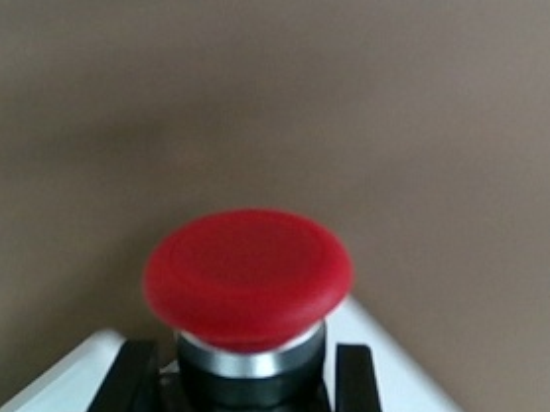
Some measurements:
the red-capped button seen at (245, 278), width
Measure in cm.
About 3.9 centimeters

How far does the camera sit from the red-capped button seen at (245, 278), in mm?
About 144 millimeters

